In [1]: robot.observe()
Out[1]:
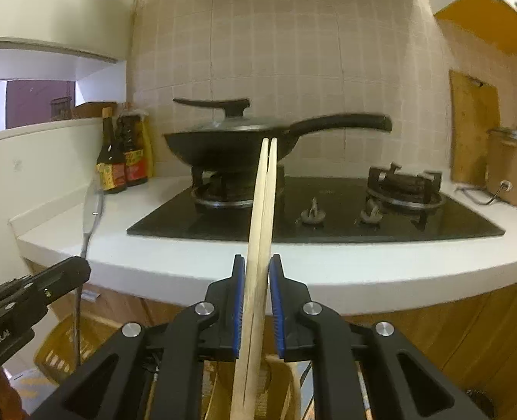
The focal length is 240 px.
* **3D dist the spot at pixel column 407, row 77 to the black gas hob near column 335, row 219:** 67.5 cm
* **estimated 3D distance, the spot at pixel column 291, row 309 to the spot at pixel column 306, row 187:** 52.6 cm
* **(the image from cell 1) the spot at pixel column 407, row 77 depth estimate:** 61.9 cm
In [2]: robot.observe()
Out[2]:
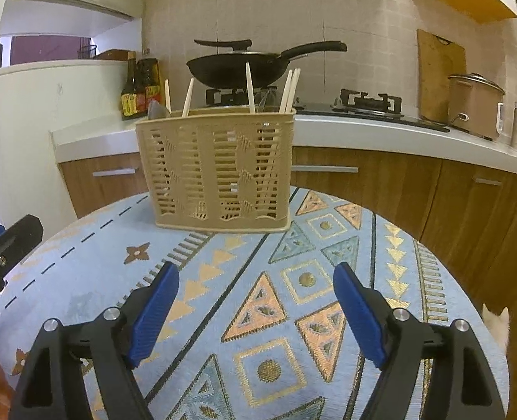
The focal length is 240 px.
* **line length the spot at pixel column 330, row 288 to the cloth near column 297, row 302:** 3.7 cm
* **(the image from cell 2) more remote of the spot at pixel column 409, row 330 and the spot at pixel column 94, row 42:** the spot at pixel column 94, row 42
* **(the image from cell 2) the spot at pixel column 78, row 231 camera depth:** 29.3 cm
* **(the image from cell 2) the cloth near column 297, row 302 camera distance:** 20.0 cm
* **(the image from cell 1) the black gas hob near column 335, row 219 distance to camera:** 38.8 cm
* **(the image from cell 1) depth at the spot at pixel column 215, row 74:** 71.5 cm
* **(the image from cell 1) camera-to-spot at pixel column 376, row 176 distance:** 50.6 cm
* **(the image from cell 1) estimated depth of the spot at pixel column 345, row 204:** 45.6 cm
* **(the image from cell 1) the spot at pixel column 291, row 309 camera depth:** 8.1 cm
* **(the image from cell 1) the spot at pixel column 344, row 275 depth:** 25.0 cm
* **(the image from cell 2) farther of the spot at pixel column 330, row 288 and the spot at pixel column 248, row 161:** the spot at pixel column 248, row 161
